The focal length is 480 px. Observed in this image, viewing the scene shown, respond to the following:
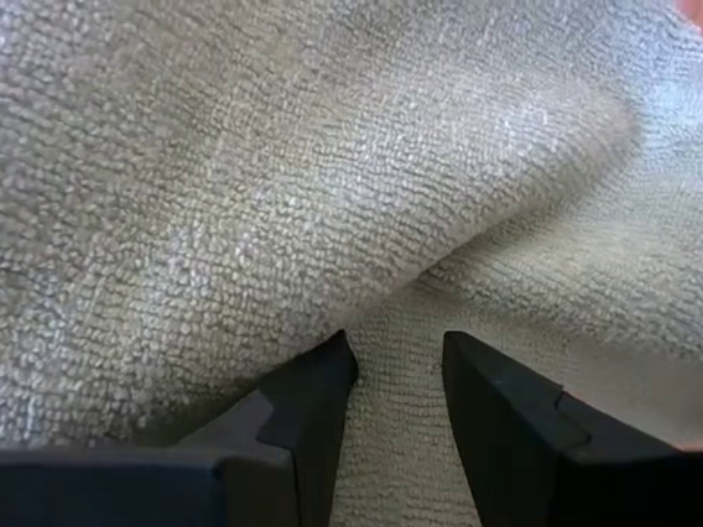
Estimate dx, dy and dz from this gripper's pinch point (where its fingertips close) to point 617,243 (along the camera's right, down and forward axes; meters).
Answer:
(0.052, -0.025, 0.001)

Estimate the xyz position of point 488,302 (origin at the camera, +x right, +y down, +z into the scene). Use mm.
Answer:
(30, 9, 105)

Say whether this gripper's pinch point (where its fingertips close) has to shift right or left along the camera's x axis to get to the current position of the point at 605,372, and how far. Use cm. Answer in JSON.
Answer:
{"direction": "right", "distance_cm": 4.8}

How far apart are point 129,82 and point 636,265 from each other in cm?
11.2

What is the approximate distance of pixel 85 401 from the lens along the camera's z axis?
74mm

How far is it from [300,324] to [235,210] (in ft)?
0.081

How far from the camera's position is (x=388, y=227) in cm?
9.2

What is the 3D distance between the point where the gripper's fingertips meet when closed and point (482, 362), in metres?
0.027

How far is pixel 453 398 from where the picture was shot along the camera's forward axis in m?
0.097

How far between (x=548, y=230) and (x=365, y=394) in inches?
2.26

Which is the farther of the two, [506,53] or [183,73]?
[506,53]

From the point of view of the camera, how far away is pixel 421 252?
0.095 m

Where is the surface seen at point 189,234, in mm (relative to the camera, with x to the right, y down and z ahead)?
(-29, -5, 86)

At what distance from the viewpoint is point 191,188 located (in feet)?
0.292

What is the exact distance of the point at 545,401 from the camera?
71 millimetres

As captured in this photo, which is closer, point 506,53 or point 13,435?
point 13,435

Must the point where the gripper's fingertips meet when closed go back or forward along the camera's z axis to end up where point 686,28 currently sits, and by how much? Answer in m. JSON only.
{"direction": "forward", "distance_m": 0.021}

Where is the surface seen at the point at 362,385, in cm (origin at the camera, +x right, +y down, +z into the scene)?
(0.2, 2.6, 10.0)

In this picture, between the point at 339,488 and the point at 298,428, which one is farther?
the point at 339,488

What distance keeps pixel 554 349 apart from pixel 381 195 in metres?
0.053

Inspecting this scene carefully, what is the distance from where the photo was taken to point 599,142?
117 mm

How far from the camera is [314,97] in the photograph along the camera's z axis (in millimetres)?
102

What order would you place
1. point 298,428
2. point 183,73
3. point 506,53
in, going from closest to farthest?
point 298,428
point 183,73
point 506,53

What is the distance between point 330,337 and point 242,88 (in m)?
0.054

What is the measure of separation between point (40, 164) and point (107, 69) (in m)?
0.021

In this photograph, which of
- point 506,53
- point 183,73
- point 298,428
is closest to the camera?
point 298,428

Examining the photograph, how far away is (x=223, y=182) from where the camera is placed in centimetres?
9.1
